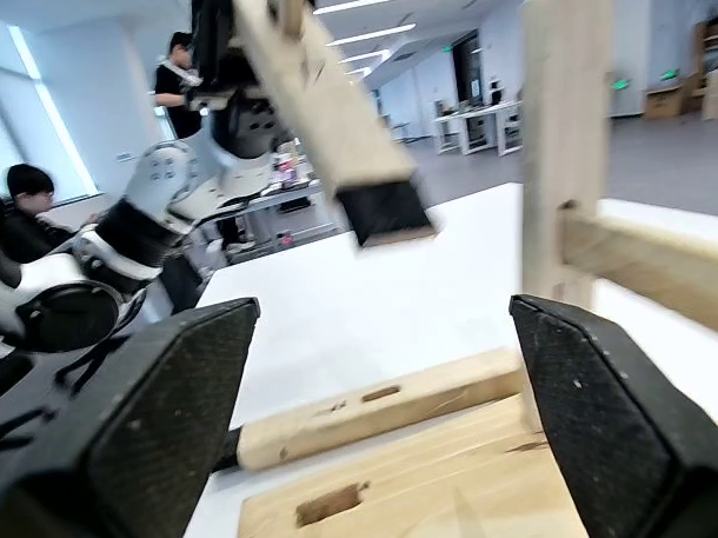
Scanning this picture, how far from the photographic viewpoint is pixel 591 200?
0.519 feet

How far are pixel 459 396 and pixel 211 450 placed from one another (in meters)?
0.215

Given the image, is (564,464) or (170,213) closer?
(564,464)

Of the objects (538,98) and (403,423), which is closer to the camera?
(538,98)

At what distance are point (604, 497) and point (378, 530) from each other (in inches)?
5.96

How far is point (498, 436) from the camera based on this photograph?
20.3 cm

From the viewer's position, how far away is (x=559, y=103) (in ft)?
0.468

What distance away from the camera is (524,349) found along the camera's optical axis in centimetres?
9.1

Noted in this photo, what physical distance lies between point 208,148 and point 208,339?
266mm

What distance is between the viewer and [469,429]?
0.703 ft

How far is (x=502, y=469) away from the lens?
0.184 m

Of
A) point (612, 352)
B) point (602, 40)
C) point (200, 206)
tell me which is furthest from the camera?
point (200, 206)

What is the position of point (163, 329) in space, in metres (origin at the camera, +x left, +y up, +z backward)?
(0.038, -0.012, -0.071)

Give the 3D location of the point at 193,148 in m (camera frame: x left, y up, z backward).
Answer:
(0.137, 0.099, -0.311)

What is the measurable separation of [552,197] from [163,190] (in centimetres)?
30.1

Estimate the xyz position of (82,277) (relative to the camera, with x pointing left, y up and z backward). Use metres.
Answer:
(0.237, -0.008, -0.319)

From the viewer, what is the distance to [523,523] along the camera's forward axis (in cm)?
15.7

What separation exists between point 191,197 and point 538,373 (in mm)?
316

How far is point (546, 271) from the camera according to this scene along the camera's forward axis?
16.7cm

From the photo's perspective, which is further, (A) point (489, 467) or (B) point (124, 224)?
(B) point (124, 224)

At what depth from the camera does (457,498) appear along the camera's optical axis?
0.578 ft

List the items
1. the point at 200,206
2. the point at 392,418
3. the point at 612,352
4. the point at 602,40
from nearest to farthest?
the point at 612,352, the point at 602,40, the point at 392,418, the point at 200,206
